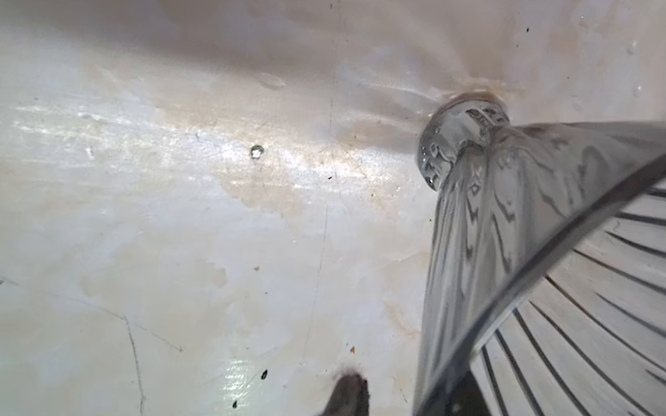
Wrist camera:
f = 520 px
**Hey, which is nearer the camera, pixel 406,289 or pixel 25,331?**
pixel 25,331

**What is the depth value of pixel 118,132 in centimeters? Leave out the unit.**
12.7

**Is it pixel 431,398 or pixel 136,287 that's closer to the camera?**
pixel 431,398

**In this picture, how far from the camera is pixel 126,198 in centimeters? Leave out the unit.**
13.8

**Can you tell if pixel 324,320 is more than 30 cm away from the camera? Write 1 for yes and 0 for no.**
0

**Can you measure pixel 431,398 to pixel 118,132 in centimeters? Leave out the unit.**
9.0

